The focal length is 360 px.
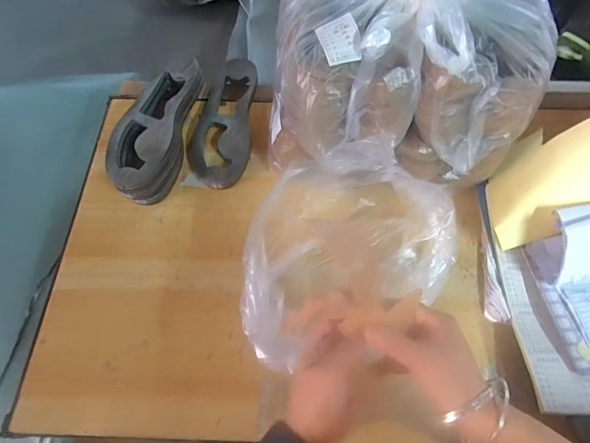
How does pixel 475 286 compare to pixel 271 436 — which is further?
pixel 475 286

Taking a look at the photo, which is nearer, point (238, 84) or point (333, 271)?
point (333, 271)

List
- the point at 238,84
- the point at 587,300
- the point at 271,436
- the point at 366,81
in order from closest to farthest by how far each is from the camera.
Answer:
1. the point at 271,436
2. the point at 366,81
3. the point at 587,300
4. the point at 238,84

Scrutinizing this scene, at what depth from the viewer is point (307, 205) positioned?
59.5 centimetres

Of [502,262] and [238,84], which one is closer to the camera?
[502,262]

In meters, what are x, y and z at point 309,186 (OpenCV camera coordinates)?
(0.023, -0.055, 0.565)

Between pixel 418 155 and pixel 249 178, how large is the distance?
29.7 centimetres

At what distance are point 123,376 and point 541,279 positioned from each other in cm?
64.2

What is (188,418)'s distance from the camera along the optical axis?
507 mm

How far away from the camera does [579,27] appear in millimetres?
1961

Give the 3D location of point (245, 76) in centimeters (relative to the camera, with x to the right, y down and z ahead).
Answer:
(-10.3, -29.9, 73.9)

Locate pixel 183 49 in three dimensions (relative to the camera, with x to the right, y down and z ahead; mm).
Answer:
(-638, -984, 2046)

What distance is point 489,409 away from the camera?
0.890 feet

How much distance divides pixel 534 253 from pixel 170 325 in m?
0.577

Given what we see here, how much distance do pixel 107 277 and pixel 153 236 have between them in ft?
0.315

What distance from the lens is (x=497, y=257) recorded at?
585 mm

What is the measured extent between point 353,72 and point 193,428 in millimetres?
528

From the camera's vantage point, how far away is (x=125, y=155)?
24.57 inches

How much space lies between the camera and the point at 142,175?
58.5cm

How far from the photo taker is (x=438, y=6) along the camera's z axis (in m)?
0.421

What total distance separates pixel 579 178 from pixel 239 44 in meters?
1.196

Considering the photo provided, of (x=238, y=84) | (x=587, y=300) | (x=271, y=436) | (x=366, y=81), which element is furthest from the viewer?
(x=238, y=84)

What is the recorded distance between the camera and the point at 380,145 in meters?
0.491
